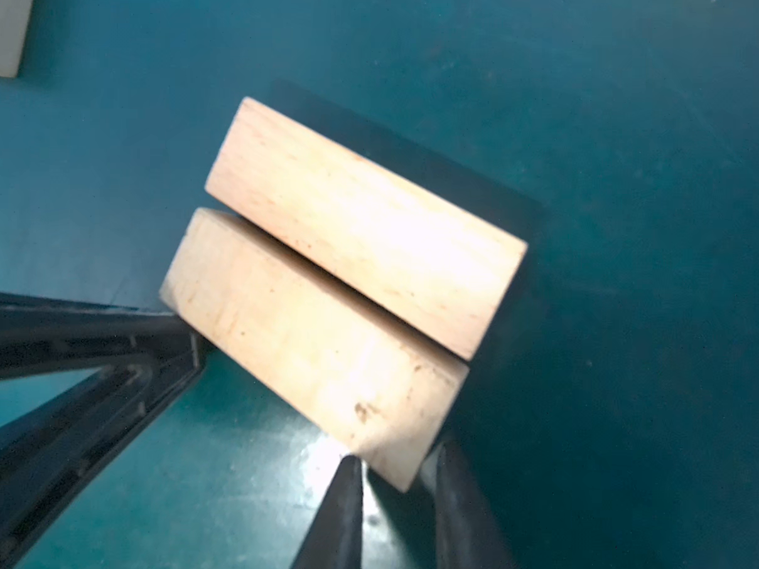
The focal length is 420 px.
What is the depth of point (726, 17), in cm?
8.9
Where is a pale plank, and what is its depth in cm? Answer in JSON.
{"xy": [360, 372], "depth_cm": 8.8}
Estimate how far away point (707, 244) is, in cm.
8.6
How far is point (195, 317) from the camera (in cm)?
10.1
